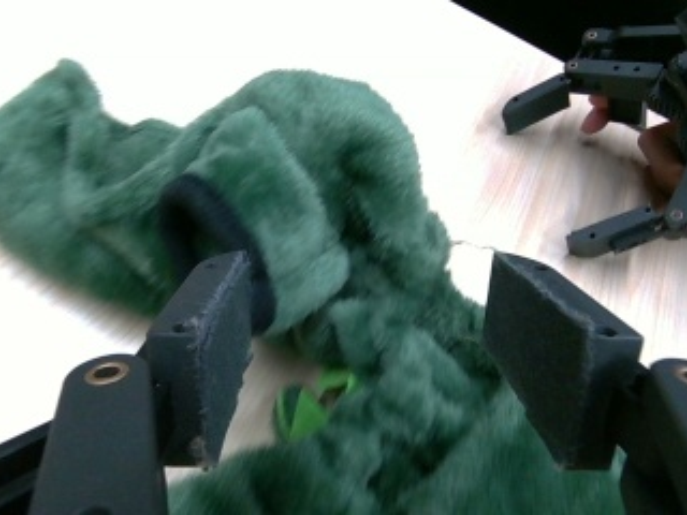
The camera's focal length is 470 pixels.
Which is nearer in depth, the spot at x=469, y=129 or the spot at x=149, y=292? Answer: the spot at x=149, y=292
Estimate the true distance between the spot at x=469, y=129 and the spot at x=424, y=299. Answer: approximately 17.2 cm
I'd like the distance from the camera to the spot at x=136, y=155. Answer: approximately 17.2 cm
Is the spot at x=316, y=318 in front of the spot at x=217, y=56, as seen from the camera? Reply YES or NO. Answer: YES
